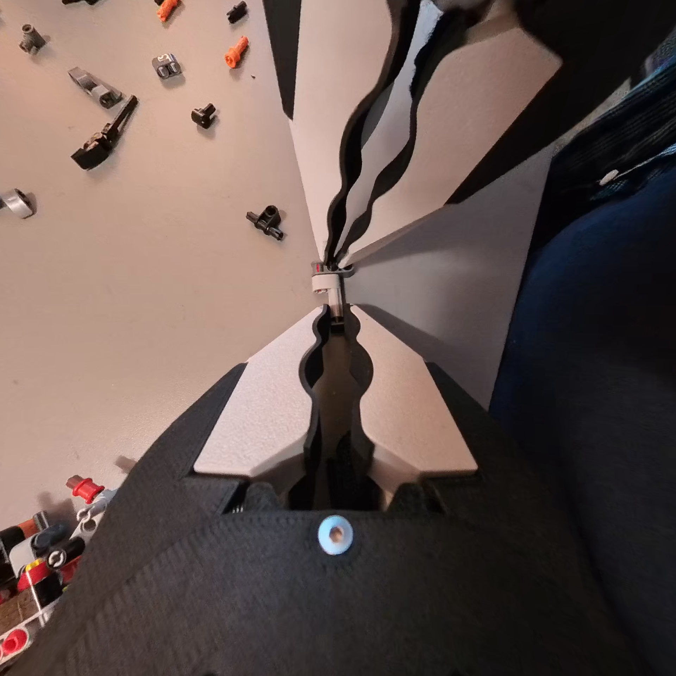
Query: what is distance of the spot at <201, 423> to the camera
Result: Depth: 0.074 metres.
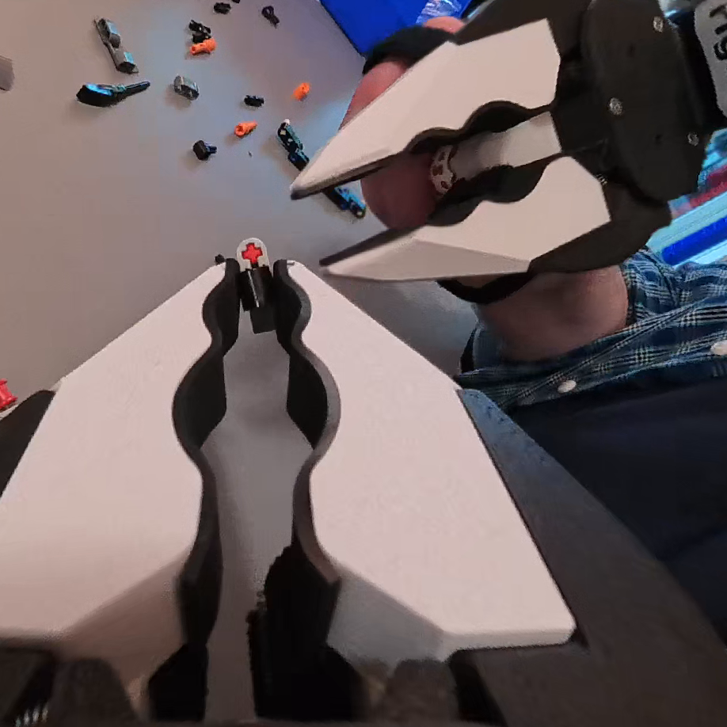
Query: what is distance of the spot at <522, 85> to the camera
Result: Depth: 0.197 metres.
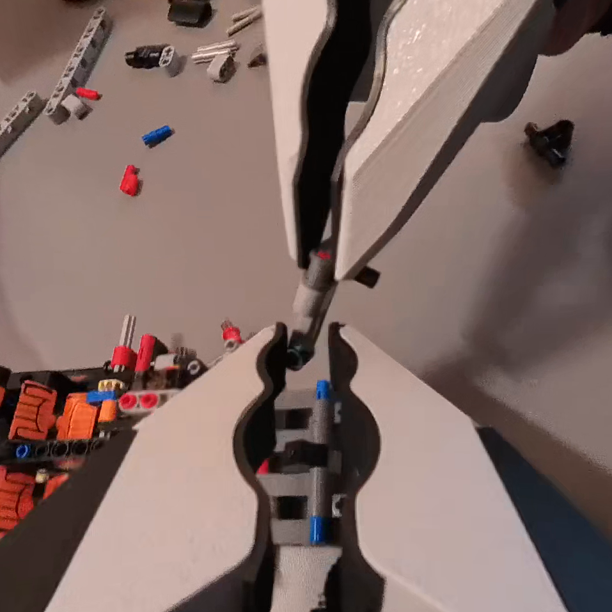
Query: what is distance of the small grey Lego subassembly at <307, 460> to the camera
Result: Depth: 0.162 metres.
